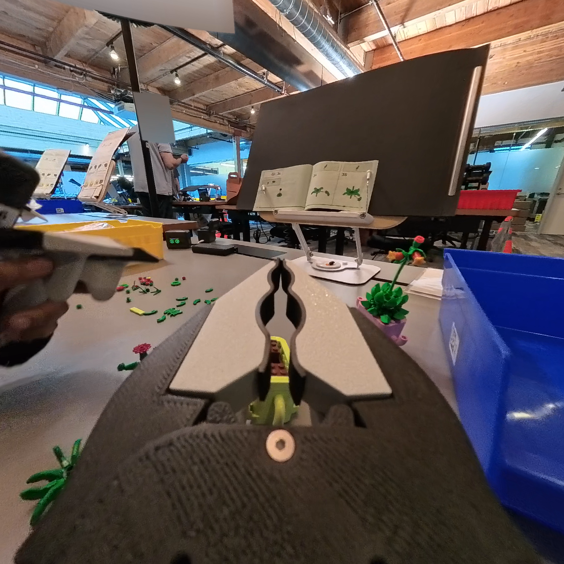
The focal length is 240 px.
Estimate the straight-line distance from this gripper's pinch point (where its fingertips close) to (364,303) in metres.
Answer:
0.154

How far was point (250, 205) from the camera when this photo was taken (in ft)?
1.905

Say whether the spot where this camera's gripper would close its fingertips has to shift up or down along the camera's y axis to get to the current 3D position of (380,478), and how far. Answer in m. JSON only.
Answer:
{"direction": "down", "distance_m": 0.052}

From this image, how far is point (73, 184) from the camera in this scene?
15.257 ft

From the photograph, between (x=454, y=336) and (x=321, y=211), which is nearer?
(x=454, y=336)

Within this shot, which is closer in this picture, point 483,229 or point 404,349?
point 404,349

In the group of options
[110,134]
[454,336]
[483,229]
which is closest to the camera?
[454,336]

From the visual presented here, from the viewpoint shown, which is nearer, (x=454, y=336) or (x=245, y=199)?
(x=454, y=336)

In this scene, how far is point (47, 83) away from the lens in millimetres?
4519

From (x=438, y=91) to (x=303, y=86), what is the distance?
172.93 inches

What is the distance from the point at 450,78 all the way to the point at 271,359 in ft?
1.806

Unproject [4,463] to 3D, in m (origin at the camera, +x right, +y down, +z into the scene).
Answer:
(-0.190, 0.124, 0.162)

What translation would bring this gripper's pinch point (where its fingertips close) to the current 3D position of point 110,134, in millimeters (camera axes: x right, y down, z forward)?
(-1032, -876, 1272)

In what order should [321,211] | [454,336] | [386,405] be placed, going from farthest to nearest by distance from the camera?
[321,211] → [454,336] → [386,405]

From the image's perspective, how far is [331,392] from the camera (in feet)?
0.216

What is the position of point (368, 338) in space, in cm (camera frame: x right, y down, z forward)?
(3.0, 1.9, 8.1)

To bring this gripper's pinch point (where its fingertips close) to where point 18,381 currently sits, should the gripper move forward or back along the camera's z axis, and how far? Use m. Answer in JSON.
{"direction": "forward", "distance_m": 0.082}

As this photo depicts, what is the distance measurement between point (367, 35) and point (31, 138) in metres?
6.435

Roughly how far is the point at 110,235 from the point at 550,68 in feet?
23.940

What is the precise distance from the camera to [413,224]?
1598mm

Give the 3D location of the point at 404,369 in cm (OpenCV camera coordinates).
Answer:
(3.7, 2.6, 7.1)

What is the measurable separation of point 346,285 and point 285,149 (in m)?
0.344

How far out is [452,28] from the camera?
377.3 cm

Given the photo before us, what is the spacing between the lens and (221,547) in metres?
0.038

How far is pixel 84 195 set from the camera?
132.1 centimetres

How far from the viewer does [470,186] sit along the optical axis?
183.8 centimetres

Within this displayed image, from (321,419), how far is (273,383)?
0.101 m
